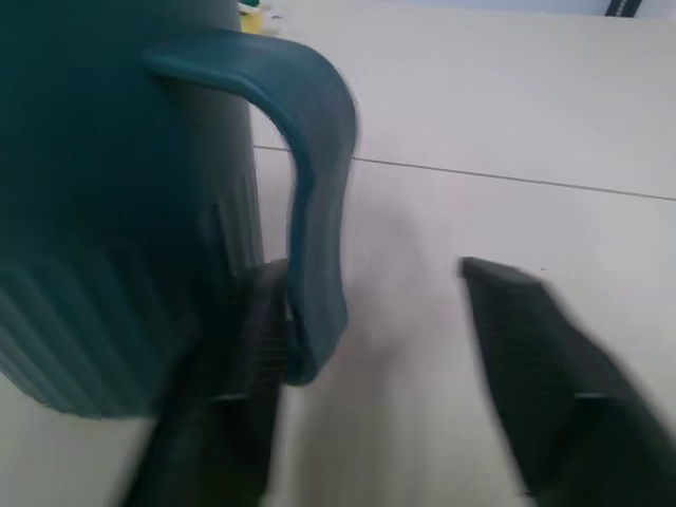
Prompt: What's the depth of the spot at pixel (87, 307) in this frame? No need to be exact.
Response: 8 cm

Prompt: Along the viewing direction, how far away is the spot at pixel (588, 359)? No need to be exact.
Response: 6 cm

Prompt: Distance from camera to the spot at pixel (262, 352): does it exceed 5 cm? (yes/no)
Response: yes

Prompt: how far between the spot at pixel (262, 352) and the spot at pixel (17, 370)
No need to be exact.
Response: 7 cm

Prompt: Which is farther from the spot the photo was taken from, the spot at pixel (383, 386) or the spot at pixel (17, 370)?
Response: the spot at pixel (383, 386)

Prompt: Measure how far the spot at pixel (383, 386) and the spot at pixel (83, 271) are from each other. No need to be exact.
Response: 8 cm

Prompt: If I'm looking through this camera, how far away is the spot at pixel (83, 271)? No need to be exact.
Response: 7 cm

